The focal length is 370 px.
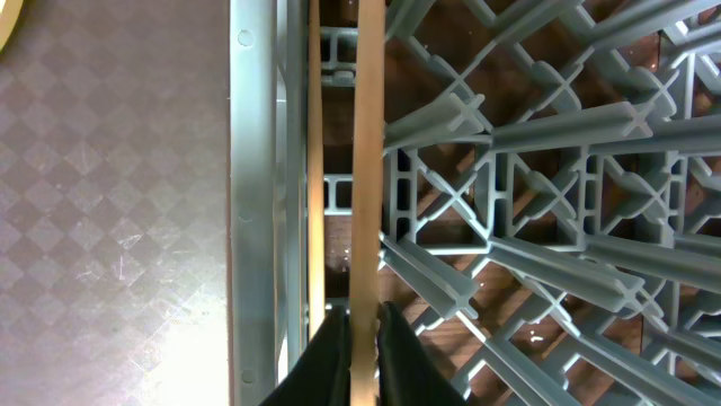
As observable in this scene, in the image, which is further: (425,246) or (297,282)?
(425,246)

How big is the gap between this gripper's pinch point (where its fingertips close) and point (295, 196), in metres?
0.055

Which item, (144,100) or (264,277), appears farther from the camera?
(144,100)

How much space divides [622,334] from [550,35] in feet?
0.574

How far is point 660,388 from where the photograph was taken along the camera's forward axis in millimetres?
152

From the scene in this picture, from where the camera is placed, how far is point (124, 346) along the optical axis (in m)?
0.176

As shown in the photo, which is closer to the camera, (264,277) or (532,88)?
(264,277)

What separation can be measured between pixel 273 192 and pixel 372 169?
2.4 cm

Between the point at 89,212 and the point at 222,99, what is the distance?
8.2 cm

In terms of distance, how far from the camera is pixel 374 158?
0.087 meters

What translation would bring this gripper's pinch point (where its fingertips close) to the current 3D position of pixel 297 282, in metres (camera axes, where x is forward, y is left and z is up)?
(0.036, 0.021, 0.006)

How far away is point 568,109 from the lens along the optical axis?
17.8cm

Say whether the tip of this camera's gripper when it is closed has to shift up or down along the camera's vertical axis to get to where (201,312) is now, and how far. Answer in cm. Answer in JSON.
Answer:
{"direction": "down", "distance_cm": 2.0}

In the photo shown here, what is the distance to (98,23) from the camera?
0.166 meters

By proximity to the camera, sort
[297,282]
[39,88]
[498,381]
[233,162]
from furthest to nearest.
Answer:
[498,381] > [39,88] > [297,282] > [233,162]

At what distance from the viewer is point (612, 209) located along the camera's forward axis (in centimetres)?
19.4

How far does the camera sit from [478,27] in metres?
0.188

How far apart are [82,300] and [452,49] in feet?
0.722

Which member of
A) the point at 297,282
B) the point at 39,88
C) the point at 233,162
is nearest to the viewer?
the point at 233,162

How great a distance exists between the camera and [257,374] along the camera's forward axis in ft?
0.288

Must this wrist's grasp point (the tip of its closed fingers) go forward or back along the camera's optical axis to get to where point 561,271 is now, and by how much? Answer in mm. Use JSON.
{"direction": "forward", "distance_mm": 35}

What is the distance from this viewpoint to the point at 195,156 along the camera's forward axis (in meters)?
0.174

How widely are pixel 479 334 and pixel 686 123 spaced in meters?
0.125

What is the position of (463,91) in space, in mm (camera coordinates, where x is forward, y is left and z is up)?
(167, -49, 50)

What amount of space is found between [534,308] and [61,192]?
0.772ft

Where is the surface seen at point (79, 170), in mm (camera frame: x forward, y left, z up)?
(169, 129, 14)

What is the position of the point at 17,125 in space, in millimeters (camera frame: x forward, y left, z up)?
(164, 154, 34)
